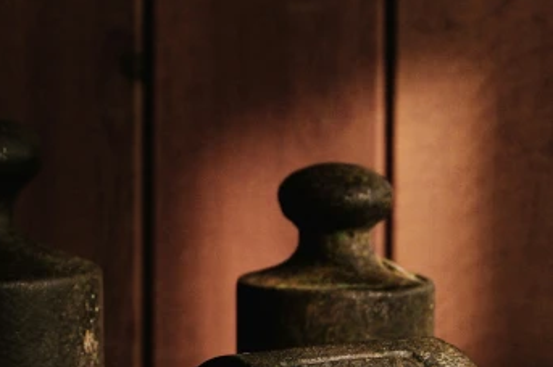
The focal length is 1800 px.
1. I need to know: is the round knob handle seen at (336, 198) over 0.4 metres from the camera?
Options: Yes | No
Yes
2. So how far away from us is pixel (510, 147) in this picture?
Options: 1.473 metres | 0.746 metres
0.746 metres
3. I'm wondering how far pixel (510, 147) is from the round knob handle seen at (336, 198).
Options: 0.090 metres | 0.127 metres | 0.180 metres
0.127 metres
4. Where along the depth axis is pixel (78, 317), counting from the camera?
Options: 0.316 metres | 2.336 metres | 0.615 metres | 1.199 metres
0.615 metres
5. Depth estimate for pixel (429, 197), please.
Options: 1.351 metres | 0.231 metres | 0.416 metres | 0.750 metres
0.750 metres
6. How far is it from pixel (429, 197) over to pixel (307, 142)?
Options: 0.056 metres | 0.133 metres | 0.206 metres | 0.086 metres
0.056 metres
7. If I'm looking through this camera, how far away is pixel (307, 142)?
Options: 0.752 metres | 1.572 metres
0.752 metres
